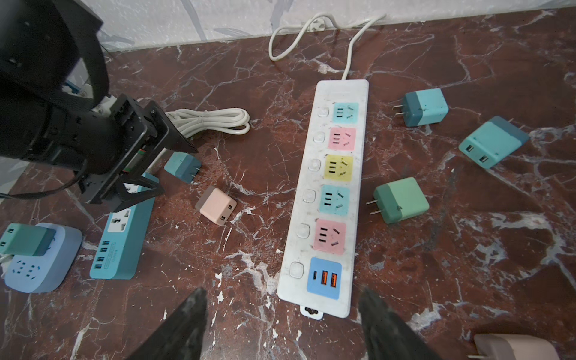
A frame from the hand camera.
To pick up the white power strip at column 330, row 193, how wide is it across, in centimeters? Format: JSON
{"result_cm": 7.9}

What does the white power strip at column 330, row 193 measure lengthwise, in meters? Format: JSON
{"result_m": 0.313}

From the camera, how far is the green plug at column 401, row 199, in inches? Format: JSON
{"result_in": 9.3}

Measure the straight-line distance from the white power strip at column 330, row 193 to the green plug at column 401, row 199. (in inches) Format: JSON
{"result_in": 3.2}

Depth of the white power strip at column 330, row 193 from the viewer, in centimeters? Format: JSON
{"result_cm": 25.7}

